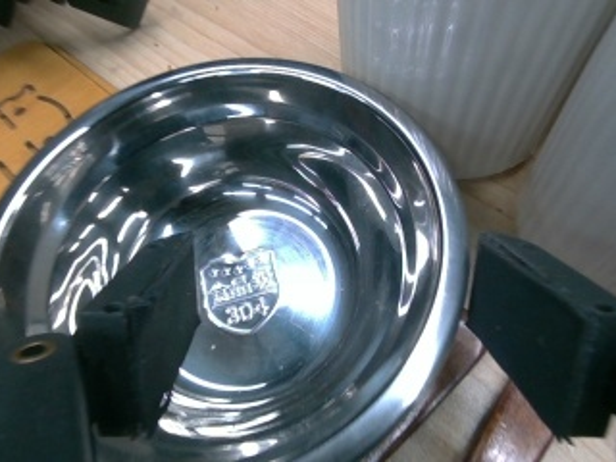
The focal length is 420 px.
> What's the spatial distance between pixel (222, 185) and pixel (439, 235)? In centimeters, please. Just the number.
8.9
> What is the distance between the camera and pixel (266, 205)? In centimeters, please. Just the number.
16.5
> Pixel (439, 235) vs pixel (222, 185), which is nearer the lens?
pixel (439, 235)
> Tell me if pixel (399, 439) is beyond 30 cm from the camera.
nope
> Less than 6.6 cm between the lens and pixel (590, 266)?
nope
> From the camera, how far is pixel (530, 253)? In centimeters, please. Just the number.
8.3
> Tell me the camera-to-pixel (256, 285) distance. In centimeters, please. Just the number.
15.3
